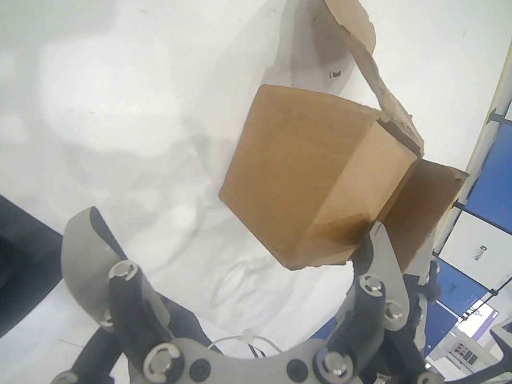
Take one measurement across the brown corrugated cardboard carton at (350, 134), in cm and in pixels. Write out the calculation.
Actual size ≈ 13.2 cm
Edges: (258, 89), (460, 188)
Size in pixels = √((460 - 258)² + (188 - 89)²) = 225 px
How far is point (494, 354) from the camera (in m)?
4.308
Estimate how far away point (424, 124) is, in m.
0.288
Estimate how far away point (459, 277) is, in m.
3.861
